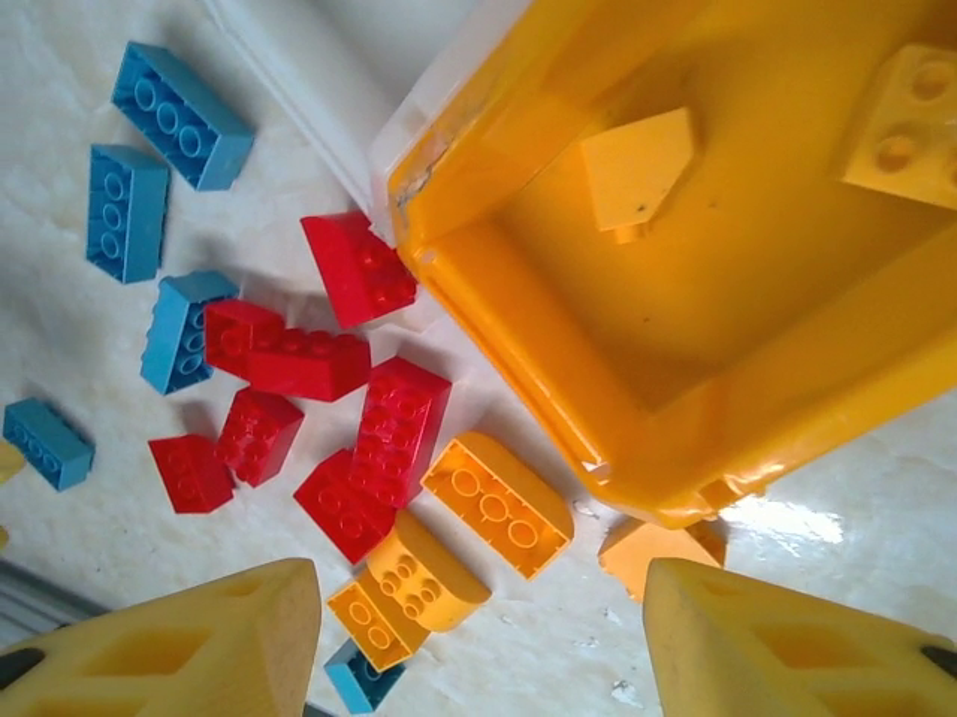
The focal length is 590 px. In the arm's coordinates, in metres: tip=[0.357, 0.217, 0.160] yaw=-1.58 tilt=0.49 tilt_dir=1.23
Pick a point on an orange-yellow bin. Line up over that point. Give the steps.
Orange-yellow bin: pixel (540, 359)
Going straight down, the gripper lands at: (657, 357)
Offset right in the image ~ -0.032 m
Offset up in the image ~ 0.005 m
Image right, in the arm's axes = (cos(yaw), sin(yaw)) = (cos(-1.58), sin(-1.58)) = (-0.009, -1.000)
Image up, in the arm's axes = (-sin(yaw), cos(yaw)) = (1.000, -0.009)
Move = offset right * image right + offset up * image up = -0.032 * (-0.009, -1.000) + 0.005 * (1.000, -0.009) = (0.005, 0.032) m
Target = tip + move = (0.357, 0.217) + (0.005, 0.032) = (0.362, 0.249) m
Distance to move = sqrt(0.005**2 + 0.032**2) = 0.032 m
Lined up before moving (within 0.02 m)? 0.032 >= 0.02, so no
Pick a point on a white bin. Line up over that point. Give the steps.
White bin: pixel (374, 60)
Going straight down, the gripper lands at: (657, 357)
Offset right in the image ~ -0.119 m
Offset up in the image ~ 0.110 m
Image right, in the arm's axes = (cos(yaw), sin(yaw)) = (cos(-1.58), sin(-1.58)) = (-0.009, -1.000)
Image up, in the arm's axes = (-sin(yaw), cos(yaw)) = (1.000, -0.009)
Move = offset right * image right + offset up * image up = -0.119 * (-0.009, -1.000) + 0.110 * (1.000, -0.009) = (0.111, 0.118) m
Target = tip + move = (0.357, 0.217) + (0.111, 0.118) = (0.468, 0.335) m
Distance to move = sqrt(0.111**2 + 0.118**2) = 0.162 m
Lined up before moving (within 0.02 m)? 0.162 >= 0.02, so no
